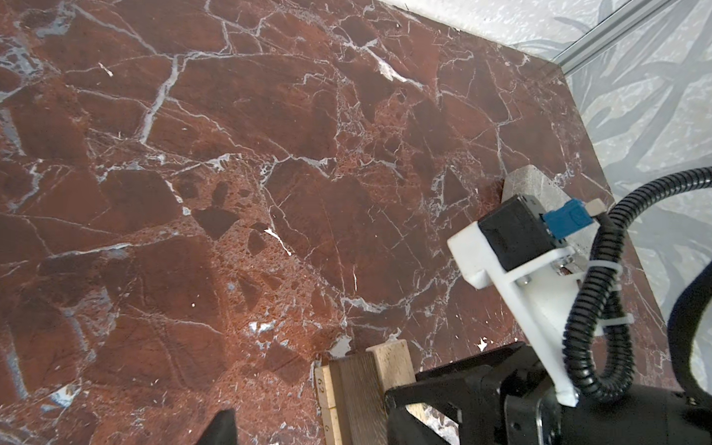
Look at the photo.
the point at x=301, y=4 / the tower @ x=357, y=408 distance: 36.3 centimeters.
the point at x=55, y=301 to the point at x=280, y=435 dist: 15.6 centimeters.
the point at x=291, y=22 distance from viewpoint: 34.4 centimeters.
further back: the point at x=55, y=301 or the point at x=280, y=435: The point at x=280, y=435.
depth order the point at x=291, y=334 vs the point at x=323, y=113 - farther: The point at x=323, y=113.
